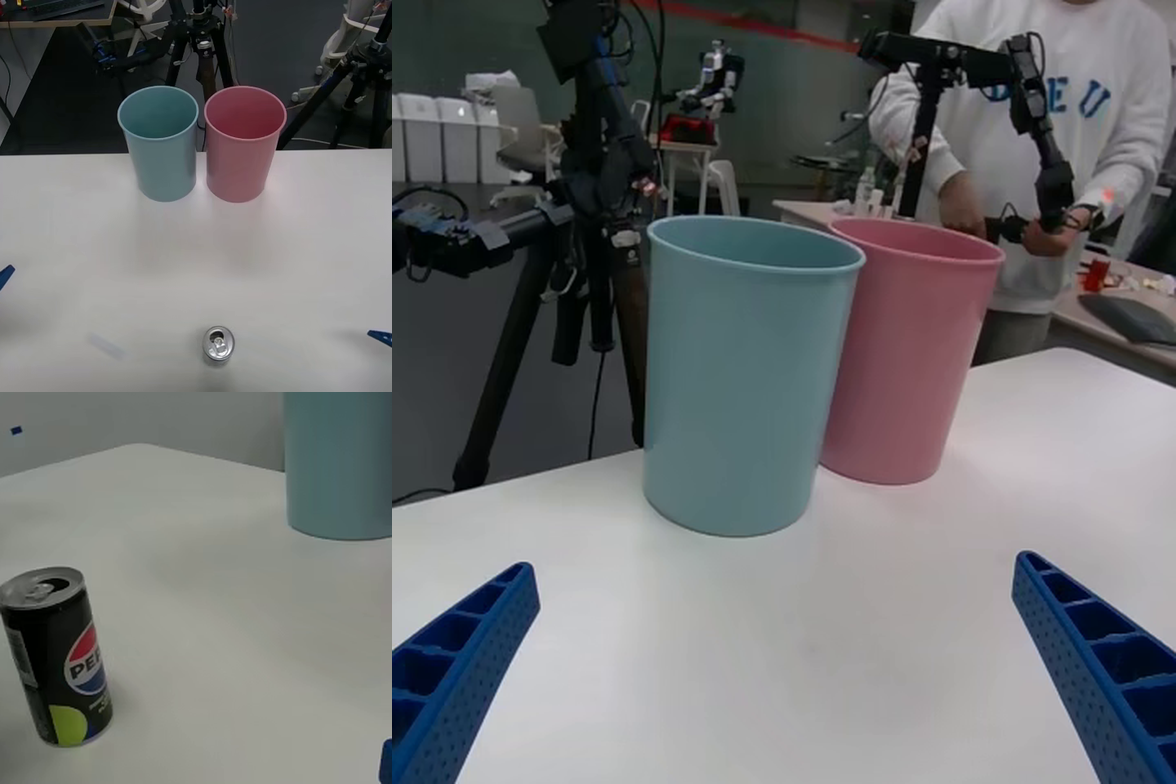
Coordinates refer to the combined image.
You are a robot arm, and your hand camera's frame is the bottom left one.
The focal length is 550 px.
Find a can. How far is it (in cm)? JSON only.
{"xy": [59, 657], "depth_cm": 31.6}
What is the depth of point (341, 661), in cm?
39.8
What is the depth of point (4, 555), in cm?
66.1
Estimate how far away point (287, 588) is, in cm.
50.5
